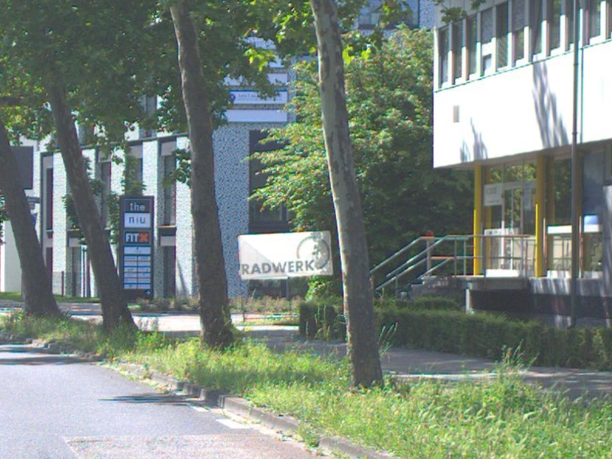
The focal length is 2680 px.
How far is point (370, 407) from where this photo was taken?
23032mm

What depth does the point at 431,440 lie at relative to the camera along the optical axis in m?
18.4

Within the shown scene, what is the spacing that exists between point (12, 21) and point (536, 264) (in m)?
14.6

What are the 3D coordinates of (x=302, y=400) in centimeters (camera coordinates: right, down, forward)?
(-3, 160, 2523)

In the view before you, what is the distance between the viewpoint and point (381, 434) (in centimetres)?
1997

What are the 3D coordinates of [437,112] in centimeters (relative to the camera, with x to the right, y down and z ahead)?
(357, -316, 7345)

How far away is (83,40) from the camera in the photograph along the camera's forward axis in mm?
46371

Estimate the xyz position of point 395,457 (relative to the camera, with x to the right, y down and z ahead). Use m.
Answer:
(0.60, 1.52, 18.03)

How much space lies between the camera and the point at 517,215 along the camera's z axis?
74.7 m

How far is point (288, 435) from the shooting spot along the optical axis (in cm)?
2274

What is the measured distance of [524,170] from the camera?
63.8 meters

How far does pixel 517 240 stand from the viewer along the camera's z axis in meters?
74.3

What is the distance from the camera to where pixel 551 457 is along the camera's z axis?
15.3 metres
